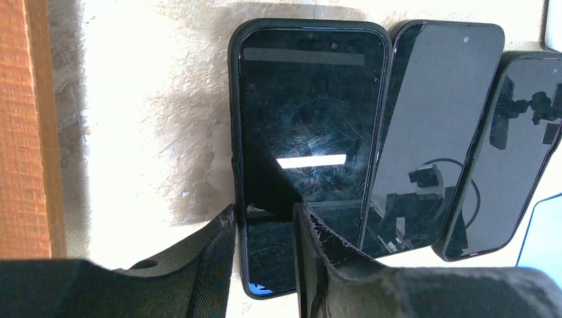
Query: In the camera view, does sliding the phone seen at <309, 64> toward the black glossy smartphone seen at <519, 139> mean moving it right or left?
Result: right
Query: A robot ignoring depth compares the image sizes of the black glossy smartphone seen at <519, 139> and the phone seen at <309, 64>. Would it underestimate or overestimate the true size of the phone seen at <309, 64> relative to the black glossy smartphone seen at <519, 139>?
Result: overestimate
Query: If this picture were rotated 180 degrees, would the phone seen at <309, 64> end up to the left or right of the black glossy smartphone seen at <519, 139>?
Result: right
